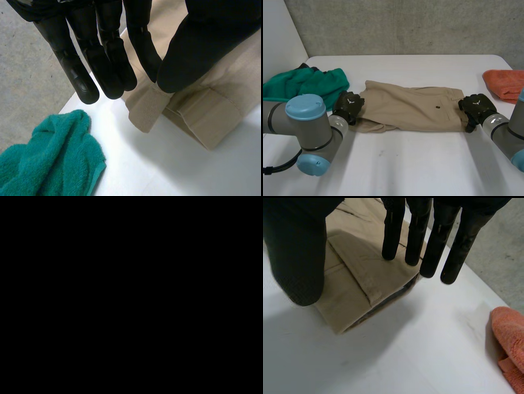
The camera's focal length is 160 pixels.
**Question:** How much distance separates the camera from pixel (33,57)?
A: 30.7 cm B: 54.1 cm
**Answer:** B

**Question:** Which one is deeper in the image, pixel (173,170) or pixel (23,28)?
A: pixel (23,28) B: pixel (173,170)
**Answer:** A

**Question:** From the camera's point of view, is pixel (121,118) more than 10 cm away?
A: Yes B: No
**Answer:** A

